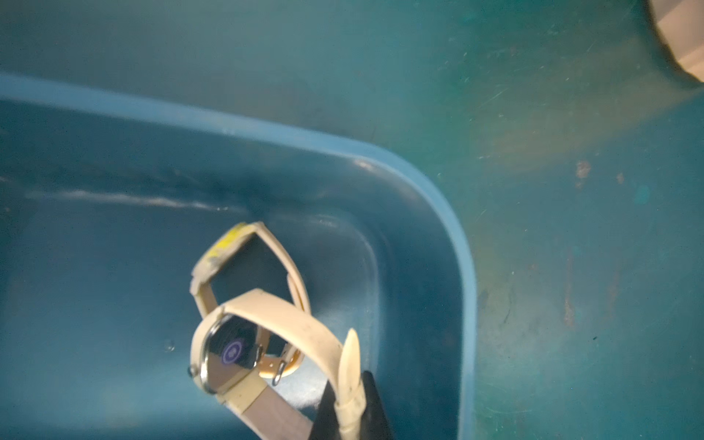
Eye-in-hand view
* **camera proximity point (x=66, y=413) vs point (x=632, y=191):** point (x=66, y=413)
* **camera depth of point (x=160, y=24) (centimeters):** 12
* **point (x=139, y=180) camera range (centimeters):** 11
